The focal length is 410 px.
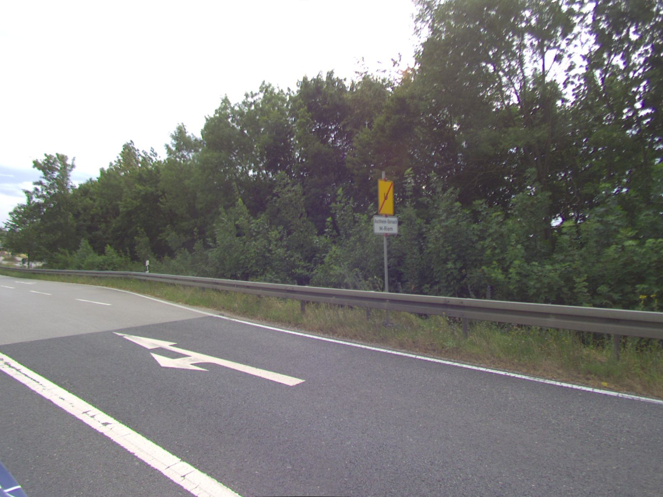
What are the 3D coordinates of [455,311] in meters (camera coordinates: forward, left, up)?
(6.55, -1.92, -0.96)

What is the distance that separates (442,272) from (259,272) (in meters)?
6.37

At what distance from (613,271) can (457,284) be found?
274 centimetres

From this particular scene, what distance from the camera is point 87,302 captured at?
1309 centimetres

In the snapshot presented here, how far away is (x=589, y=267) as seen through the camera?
24.1 ft

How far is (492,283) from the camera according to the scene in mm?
8288

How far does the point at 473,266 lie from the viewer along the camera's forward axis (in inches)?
359

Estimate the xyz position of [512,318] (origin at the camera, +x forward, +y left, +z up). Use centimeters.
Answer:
(595, -252, -95)

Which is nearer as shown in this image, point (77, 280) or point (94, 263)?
point (77, 280)

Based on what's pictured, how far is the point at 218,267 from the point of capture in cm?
1580

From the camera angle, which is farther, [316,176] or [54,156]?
[54,156]

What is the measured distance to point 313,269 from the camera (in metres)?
13.3

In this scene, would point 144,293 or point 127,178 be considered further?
point 127,178

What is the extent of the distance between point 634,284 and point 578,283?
30.5 inches

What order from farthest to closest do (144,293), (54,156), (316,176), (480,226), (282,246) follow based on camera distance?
(54,156) → (316,176) → (144,293) → (282,246) → (480,226)

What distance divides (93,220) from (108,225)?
240 centimetres

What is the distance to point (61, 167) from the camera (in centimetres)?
3681

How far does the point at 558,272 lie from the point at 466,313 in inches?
85.2

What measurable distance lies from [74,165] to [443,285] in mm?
39926

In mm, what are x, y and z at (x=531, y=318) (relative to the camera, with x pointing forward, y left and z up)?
(5838, -2730, -937)

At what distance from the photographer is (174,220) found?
3498 centimetres

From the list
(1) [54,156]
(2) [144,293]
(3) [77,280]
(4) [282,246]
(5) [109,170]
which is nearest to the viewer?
(4) [282,246]

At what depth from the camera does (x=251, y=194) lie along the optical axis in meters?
23.9
